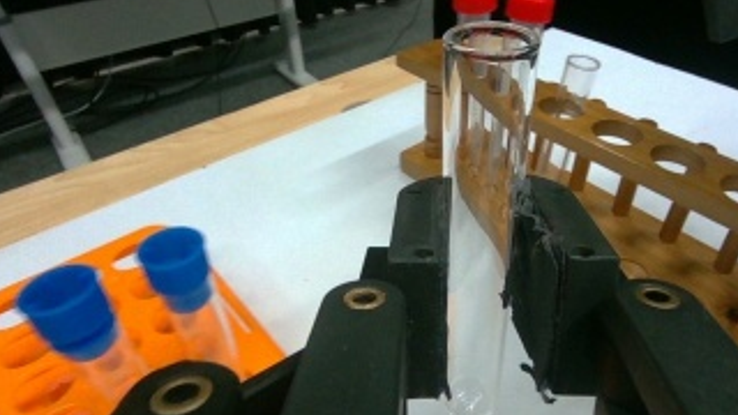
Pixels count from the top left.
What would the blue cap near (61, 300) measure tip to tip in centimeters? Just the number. 2.3
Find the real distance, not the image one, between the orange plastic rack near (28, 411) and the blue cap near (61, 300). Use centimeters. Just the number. 8.4
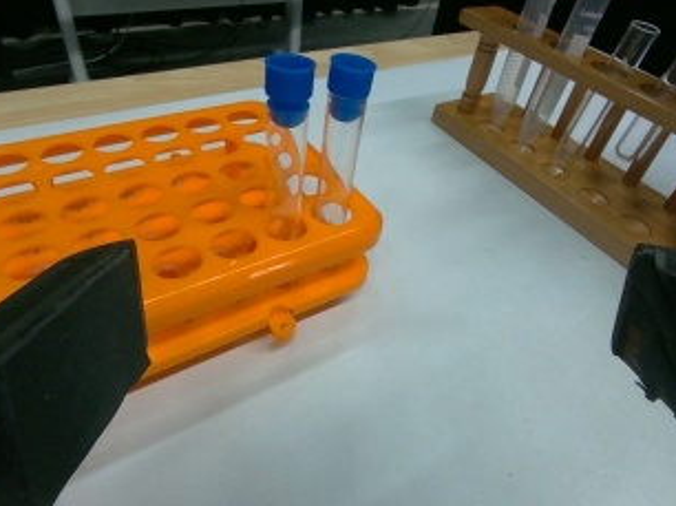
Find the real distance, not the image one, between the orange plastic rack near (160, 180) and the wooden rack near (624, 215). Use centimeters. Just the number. 26.3
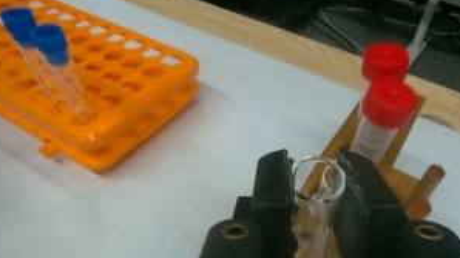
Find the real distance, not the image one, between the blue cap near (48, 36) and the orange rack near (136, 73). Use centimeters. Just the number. 8.9
